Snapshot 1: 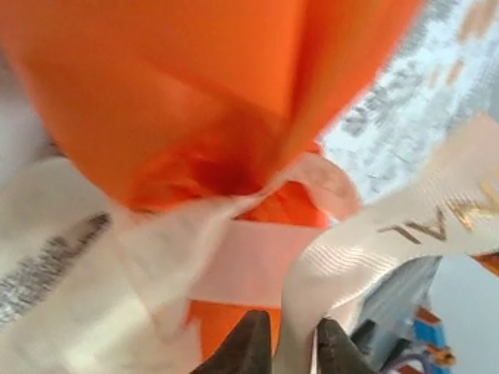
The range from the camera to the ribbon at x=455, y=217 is 13.3 cm.
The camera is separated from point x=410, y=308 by 73.1 cm.
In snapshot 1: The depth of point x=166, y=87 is 11.1 cm.
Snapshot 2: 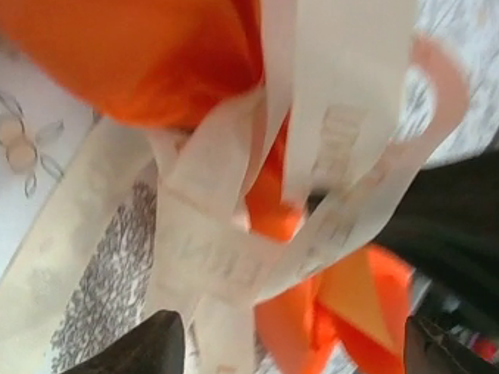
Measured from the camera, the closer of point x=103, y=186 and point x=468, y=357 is point x=468, y=357.
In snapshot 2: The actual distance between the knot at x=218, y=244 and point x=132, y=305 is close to 5.5 cm.
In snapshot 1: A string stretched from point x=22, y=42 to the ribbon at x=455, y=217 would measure 9.7 cm.
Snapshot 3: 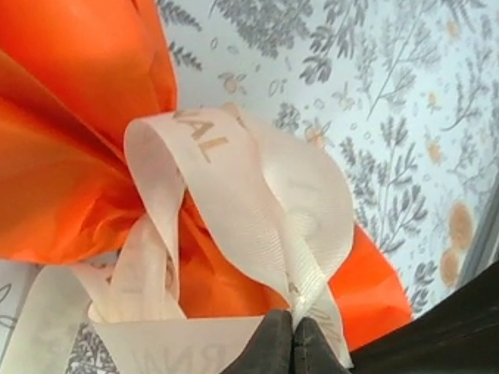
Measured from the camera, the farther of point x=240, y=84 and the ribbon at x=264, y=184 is point x=240, y=84.
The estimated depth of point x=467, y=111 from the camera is 48.6 cm.
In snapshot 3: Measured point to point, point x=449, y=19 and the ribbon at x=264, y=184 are 39.9 cm apart.
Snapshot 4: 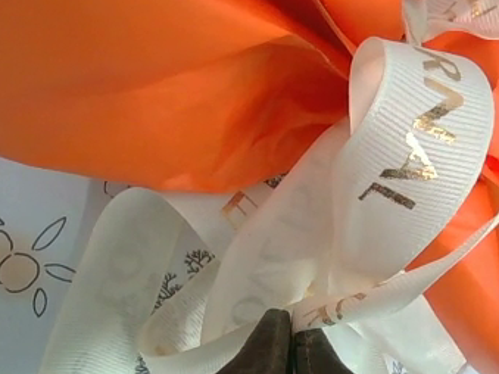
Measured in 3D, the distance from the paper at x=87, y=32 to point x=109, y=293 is 7.5 cm.
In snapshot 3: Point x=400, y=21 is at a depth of 42.9 cm.
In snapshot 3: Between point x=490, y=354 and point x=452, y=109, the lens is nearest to point x=490, y=354.
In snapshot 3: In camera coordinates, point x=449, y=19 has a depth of 48.3 cm.
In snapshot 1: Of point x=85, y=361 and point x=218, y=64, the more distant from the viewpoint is point x=85, y=361.
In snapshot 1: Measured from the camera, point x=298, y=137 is 13.1 cm away.
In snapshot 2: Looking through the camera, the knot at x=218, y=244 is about 18.1 cm away.
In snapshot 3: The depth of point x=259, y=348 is 11.3 cm.
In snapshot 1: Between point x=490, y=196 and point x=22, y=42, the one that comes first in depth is point x=22, y=42.
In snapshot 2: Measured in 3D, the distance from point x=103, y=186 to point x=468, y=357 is 13.5 cm.
